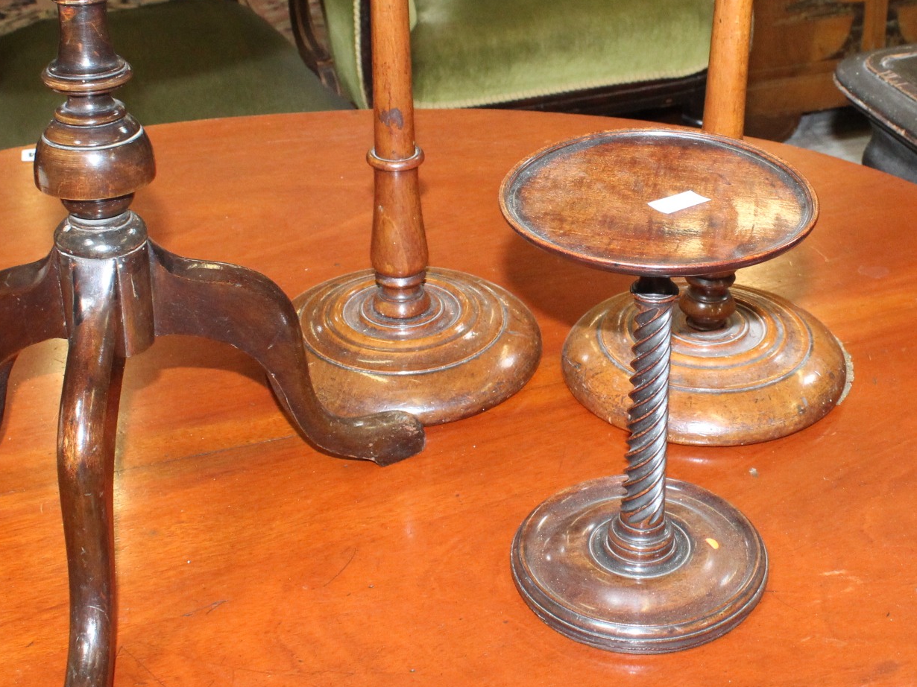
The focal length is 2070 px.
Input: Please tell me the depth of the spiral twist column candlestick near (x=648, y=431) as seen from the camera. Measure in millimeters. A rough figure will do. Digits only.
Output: 1011
